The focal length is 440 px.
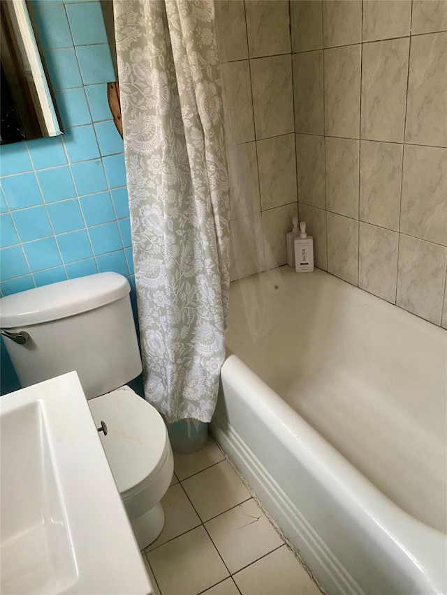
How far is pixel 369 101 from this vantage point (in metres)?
1.54

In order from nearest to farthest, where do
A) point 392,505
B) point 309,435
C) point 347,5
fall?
1. point 392,505
2. point 309,435
3. point 347,5

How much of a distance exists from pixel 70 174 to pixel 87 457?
3.61 ft

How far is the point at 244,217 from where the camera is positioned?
162cm

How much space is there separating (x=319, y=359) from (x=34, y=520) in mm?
1459

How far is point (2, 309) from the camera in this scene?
4.59 feet

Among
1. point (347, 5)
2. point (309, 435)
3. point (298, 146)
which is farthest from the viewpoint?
point (298, 146)

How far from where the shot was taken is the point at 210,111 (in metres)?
1.23

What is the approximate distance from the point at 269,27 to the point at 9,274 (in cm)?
138

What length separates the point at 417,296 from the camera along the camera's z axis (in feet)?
5.28

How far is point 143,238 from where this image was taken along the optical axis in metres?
1.48

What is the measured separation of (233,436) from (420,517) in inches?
27.1

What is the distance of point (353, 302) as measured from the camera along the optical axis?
1869 millimetres

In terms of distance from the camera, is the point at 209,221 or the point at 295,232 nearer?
the point at 209,221

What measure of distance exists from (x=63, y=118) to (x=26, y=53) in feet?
0.66

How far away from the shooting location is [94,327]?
1.48 metres

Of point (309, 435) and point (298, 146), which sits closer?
point (309, 435)

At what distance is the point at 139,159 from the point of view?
1373mm

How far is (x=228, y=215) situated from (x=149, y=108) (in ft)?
1.28

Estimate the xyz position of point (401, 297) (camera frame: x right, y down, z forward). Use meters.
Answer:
(0.69, 0.00, 1.68)

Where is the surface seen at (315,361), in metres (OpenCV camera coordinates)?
(0.42, 0.29, 2.00)

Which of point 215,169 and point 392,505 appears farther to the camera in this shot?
point 215,169

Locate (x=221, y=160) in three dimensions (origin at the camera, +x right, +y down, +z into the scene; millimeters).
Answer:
(-7, -406, 1301)
